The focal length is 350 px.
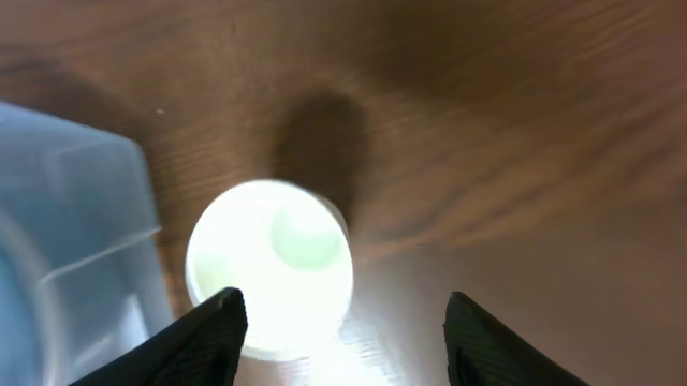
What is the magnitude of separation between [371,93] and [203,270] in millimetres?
145

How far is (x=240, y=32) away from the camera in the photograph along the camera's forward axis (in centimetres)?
23.4

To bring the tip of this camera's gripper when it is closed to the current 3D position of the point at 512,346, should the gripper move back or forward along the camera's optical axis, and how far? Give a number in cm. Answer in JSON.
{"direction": "back", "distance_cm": 2.9}

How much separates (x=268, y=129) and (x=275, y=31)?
6.5 cm

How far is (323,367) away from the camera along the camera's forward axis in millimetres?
238

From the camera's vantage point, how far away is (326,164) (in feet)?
0.758

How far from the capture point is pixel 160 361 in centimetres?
6.2

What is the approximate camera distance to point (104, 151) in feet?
0.798

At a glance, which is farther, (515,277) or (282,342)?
(515,277)

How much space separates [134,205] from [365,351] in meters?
0.189

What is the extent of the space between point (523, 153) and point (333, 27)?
0.145 metres

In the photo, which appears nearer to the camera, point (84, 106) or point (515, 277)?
point (515, 277)

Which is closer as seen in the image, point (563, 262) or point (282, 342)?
point (282, 342)

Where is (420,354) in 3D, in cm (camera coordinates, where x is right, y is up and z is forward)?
(5.3, -10.8, 23.0)

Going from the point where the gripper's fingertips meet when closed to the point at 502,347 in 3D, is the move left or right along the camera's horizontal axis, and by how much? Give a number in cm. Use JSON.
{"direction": "right", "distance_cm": 3.1}

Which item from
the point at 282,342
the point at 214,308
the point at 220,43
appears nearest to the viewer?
the point at 214,308

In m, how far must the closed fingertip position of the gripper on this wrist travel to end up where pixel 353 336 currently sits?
0.153

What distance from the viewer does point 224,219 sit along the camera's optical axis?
0.530 ft

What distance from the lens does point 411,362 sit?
0.231 m

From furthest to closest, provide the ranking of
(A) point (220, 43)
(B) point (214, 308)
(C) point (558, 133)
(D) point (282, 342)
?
(A) point (220, 43) > (C) point (558, 133) > (D) point (282, 342) > (B) point (214, 308)

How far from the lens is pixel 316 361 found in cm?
23.8

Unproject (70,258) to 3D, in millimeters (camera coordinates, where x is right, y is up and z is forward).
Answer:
(-149, -37, 190)

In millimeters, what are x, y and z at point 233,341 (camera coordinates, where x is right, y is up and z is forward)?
(-28, -39, 90)

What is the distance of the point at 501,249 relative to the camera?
0.722ft

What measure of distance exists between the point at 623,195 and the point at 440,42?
146mm

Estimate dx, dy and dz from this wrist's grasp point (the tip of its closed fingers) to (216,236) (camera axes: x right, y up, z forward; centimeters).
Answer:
(-5.9, 1.4, 7.0)

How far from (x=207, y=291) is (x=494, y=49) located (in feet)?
0.701
